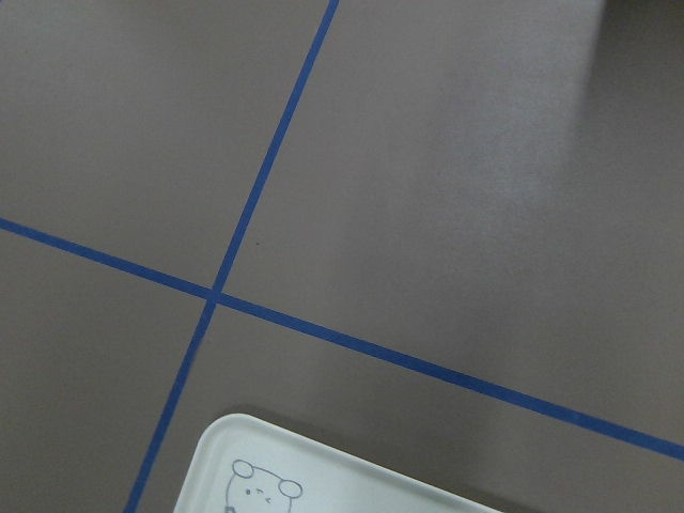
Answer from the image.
The z-distance from the camera to the point at (x=595, y=381) is 376 millimetres.
Of the point at (x=620, y=407) and the point at (x=245, y=89), the shallower in depth is the point at (x=620, y=407).
From the lens, the point at (x=185, y=229) is about 463 millimetres away.
The point at (x=104, y=487) is at a depth of 411 millimetres.
From the viewpoint of this photo, the point at (x=493, y=56) is 461 millimetres away.
distance from the point at (x=493, y=56) to the point at (x=620, y=407) is roughly 322 millimetres
